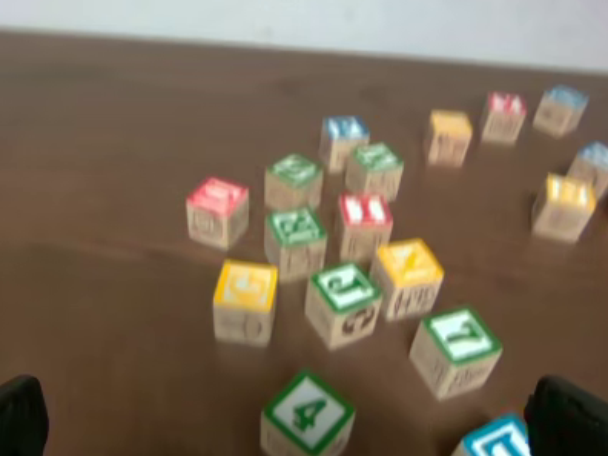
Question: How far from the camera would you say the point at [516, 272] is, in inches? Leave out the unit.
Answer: 12.8

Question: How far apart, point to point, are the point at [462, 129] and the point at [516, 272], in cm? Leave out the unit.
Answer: 13.0

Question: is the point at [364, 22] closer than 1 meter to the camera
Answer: Yes

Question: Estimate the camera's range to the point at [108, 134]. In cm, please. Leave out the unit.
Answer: 41.4

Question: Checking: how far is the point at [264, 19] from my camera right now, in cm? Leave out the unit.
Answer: 55.8

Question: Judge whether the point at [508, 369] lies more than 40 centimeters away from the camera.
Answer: No

